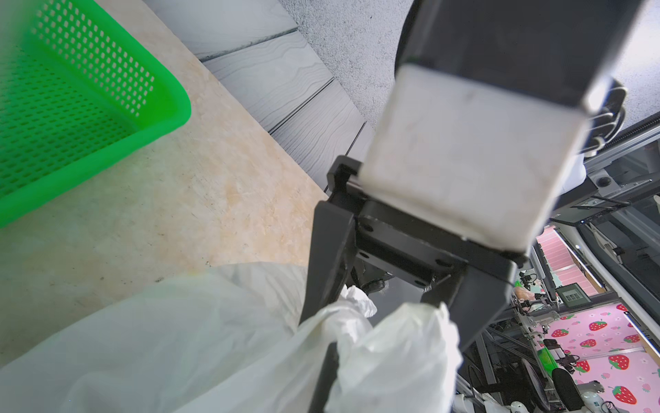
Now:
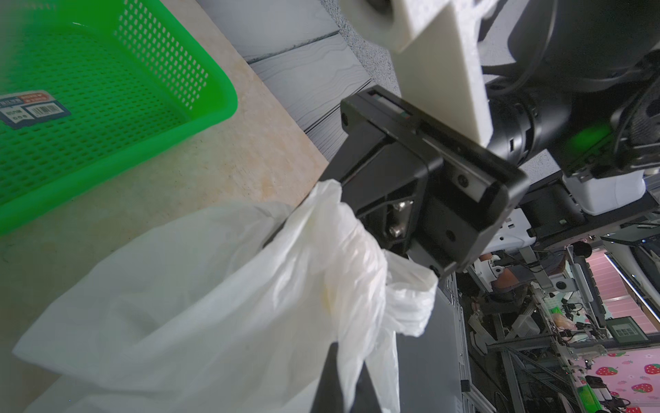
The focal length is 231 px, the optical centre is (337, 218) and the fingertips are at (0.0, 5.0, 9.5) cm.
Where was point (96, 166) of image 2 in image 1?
[25, 191]
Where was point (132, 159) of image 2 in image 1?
[68, 181]
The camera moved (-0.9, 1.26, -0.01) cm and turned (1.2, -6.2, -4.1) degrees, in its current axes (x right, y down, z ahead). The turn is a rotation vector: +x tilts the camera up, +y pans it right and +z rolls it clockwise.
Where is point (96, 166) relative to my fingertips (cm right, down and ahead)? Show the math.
Match in image 1: (25, 191)
Lens distortion: small, but non-square pixels can throw off triangulation
Depth: about 20.6 cm
Right of the camera: about -21.6 cm
Down from the camera: about -4.4 cm
From the fingertips = (right, down, depth) - fingertips = (-21.6, -4.4, 20.6) - (0.0, 5.0, 9.5) = (-21.6, -9.4, 11.1) cm
Between the fingers? no
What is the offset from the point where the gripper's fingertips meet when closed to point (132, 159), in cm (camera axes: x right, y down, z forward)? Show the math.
Match in image 1: (68, 181)
Lens distortion: small, but non-square pixels can throw off triangulation
Depth: about 23.1 cm
Right of the camera: about -20.6 cm
Down from the camera: about -5.6 cm
From the fingertips = (right, down, depth) - fingertips = (-20.6, -5.6, 23.1) - (0.0, 5.0, 9.5) = (-20.6, -10.6, 13.6) cm
Between the fingers? no
